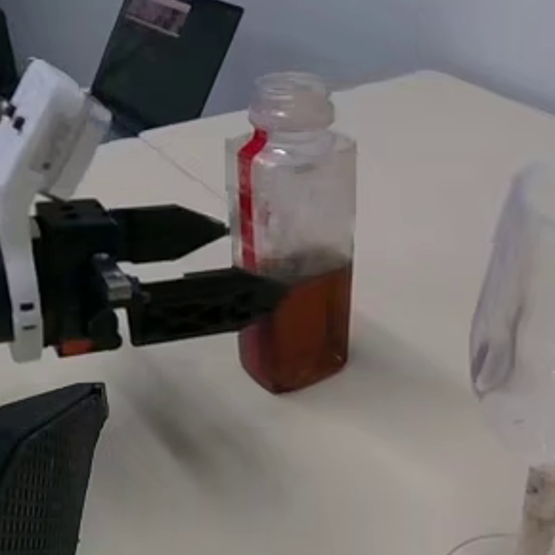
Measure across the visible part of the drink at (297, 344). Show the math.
Physical size ≈ 6.7 cm
Edges: (259, 383), (351, 291)
Size in pixels = sqrt((351 - 259)^2 + (383 - 291)^2) = 130 px
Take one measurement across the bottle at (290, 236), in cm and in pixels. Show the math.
Physical size ≈ 15.8 cm
Edges: (290, 73), (290, 391)
Size in pixels = 391 - 73 = 318 px
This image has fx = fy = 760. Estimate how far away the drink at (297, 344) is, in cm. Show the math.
Depth = focal length * physical size / size in pixels = 760 * 6.7 / 130 = 39.2 cm
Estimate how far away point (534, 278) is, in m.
0.20
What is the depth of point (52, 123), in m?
0.28
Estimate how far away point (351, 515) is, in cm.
32.8
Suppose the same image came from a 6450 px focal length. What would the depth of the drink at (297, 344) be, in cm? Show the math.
Depth = focal length * physical size / size in pixels = 6450 * 6.7 / 130 = 332.4 cm
